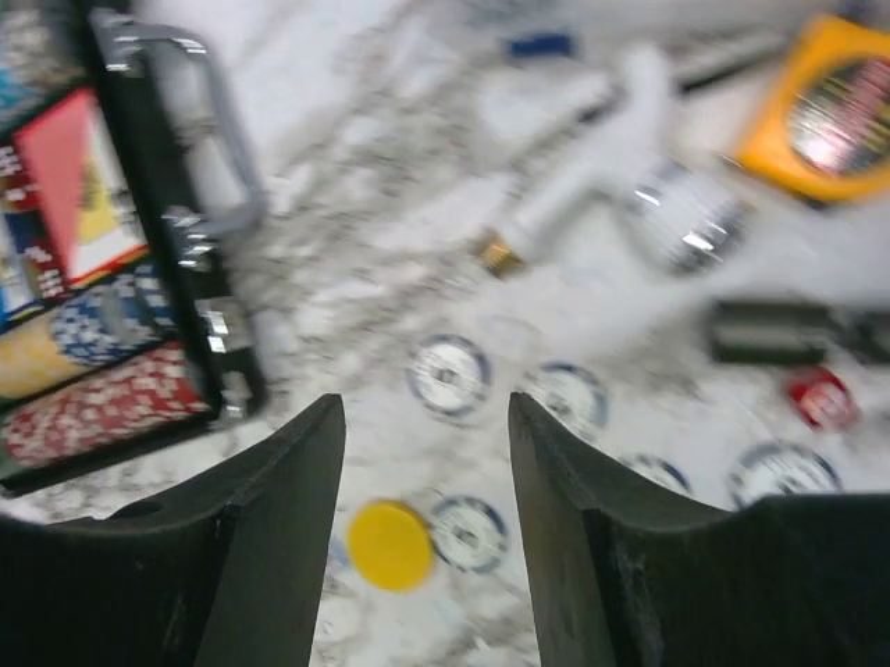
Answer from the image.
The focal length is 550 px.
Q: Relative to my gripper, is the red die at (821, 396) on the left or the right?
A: right
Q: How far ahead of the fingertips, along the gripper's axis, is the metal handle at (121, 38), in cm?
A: about 20.7 cm
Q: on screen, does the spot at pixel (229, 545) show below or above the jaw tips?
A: below
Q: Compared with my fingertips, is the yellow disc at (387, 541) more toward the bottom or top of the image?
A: bottom
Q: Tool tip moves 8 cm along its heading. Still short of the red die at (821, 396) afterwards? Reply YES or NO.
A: NO
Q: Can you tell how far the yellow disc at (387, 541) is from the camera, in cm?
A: about 29.4 cm
